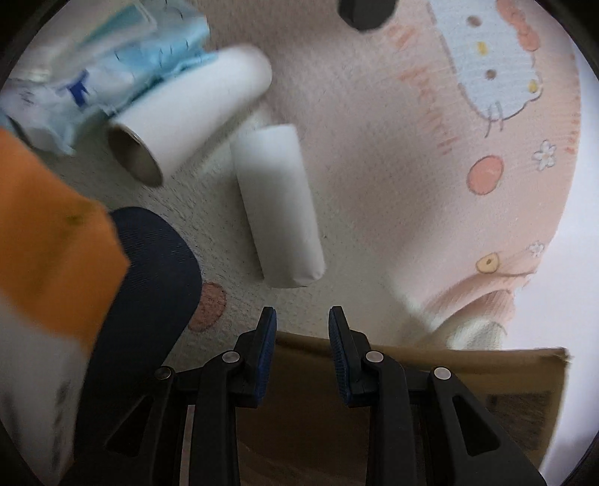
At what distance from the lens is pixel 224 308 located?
0.16m

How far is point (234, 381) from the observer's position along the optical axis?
6.9 centimetres

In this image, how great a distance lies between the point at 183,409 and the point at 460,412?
9.6 centimetres

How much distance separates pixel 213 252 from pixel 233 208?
3.7 centimetres

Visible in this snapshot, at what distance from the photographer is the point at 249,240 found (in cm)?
17.8

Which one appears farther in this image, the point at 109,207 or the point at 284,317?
the point at 284,317

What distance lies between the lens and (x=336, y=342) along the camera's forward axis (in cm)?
9.4

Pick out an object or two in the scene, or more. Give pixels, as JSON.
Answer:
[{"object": "brown cardboard box", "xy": [307, 393]}, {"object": "plain roll", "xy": [277, 209]}, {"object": "cored roll", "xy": [187, 116]}]

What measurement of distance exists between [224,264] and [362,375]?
0.408 ft

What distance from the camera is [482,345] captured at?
1.170 ft

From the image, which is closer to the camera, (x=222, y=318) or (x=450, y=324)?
(x=222, y=318)

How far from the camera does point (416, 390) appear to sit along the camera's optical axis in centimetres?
6.2

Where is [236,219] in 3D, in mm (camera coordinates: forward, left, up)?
(169, 44, 27)

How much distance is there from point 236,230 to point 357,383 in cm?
13.6

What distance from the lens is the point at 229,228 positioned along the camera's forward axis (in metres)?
0.17

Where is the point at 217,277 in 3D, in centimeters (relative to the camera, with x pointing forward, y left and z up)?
(15.9, 5.6, -1.6)

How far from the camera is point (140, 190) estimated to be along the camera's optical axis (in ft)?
0.40

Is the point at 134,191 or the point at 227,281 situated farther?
the point at 227,281
